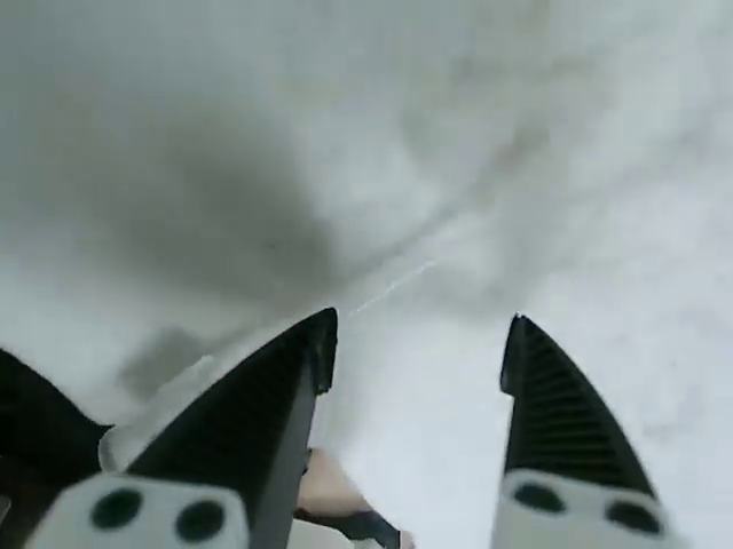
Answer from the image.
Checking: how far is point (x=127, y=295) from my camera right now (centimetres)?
14.4 cm or so.

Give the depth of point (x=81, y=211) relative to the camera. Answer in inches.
I'd say 5.2 in.

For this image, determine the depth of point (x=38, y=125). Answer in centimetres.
Roughly 12.0 cm from the viewpoint.

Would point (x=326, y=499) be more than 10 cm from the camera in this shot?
yes

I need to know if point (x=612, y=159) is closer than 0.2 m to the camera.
yes

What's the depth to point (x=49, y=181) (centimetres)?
Somewhere near 12.7 cm.

